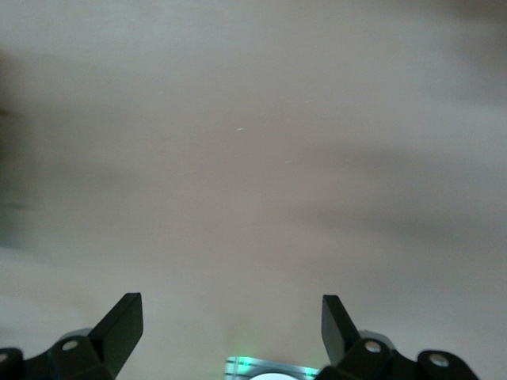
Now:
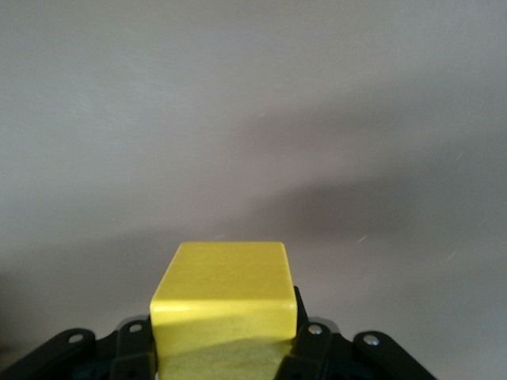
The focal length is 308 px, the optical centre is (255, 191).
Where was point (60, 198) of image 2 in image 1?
[72, 26]
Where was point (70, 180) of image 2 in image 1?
[82, 17]
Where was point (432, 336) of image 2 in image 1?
[262, 209]
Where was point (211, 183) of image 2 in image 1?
[166, 56]
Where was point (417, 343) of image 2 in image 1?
[252, 210]
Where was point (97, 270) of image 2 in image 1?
[79, 83]
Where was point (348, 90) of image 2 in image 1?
[260, 34]
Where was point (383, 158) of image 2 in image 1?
[267, 84]
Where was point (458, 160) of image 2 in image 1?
[308, 103]
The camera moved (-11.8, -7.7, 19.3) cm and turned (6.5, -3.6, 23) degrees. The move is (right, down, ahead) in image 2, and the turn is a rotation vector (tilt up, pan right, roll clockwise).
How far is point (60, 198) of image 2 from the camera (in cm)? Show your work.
In image 1: (72, 26)
Lens distortion: small
With the camera's turn undone = (72, 26) rotated by (-6.5, 3.6, -23) degrees = (64, 146)
Shift in y = 146 - 198 = -52 px
Pixels from centre = 146 - 191 = -45 px
Depth = (focal length · move down - pixels from centre · move ahead) / shift = (308 · (-7.7) - (-45) · 19.3) / (-52) = (-2371.6 - (-868.5)) / (-52) = -1503.1 / (-52) = 28.9 cm
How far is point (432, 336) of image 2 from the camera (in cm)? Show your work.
In image 1: (262, 209)
Lens distortion: small
With the camera's turn undone = (262, 209) rotated by (-6.5, 3.6, -23) degrees = (295, 236)
Shift in x = 295 - 432 = -137 px
Pixels from centre = 295 - 255 = 40 px
Depth = (focal length · move right - pixels from centre · move ahead) / shift = (308 · (-11.8) - 40 · 19.3) / (-137) = (-3634.4 - 772) / (-137) = -4406.4 / (-137) = 32.2 cm
